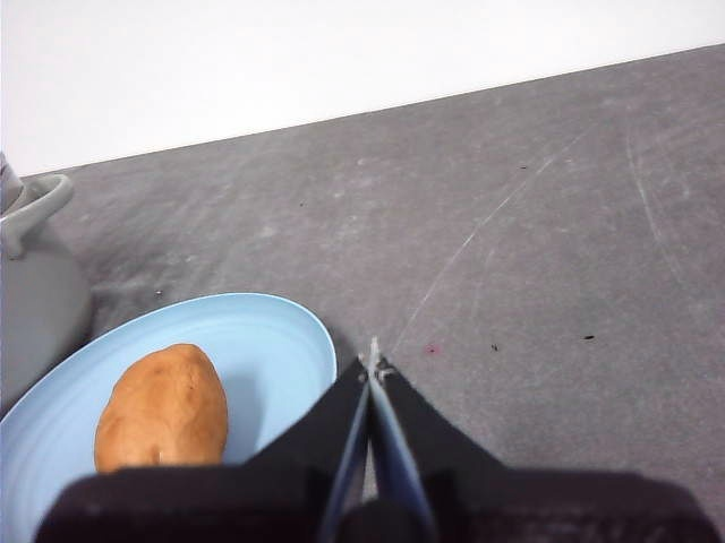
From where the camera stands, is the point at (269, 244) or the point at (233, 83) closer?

It's the point at (269, 244).

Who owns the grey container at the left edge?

I can't tell who owns it from the photo.

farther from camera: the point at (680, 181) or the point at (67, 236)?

I think the point at (67, 236).

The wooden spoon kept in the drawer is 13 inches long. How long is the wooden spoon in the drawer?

The wooden spoon is 13 inches long.

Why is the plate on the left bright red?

The plate isn't red; it's light blue.

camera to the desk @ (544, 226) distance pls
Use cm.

39.8 centimeters from the camera.

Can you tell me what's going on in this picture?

A gripper points over a scuffed dark grey surface, with a rounded orange-brown item on a plate and part of a grey container at the left.

